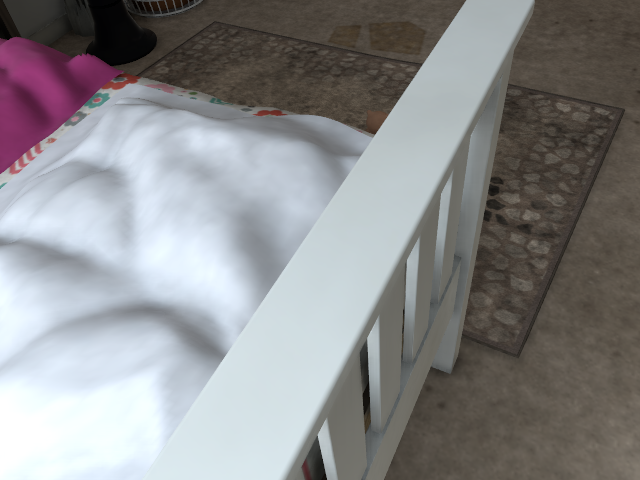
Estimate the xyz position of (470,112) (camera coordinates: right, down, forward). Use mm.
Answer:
(145, -123, 543)

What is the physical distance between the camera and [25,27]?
7.745ft

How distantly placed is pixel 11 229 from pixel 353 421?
19.03 inches

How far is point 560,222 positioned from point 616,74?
2.584ft

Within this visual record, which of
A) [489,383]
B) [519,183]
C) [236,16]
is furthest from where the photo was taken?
[236,16]

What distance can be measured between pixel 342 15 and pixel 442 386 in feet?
5.768

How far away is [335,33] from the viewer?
2.326 m

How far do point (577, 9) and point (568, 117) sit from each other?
29.62 inches

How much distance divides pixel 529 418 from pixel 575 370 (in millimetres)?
164

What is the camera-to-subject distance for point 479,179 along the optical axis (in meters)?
0.832

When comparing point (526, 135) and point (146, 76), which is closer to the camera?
point (526, 135)

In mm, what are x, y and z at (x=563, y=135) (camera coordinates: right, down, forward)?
(762, -327, 1764)

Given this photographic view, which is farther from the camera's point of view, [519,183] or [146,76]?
[146,76]

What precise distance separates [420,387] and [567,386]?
1.448 ft

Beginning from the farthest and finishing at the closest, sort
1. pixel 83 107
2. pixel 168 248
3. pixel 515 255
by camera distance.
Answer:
pixel 515 255, pixel 83 107, pixel 168 248

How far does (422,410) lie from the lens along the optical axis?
120.8cm

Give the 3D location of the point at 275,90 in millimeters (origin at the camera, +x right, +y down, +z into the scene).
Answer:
(-164, -550, 2073)

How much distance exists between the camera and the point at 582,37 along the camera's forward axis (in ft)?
7.030

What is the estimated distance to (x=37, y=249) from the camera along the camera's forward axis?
67.3cm

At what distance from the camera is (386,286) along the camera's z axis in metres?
0.417

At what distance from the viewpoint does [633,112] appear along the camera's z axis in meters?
1.817

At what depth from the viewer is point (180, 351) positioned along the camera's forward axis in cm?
55.3
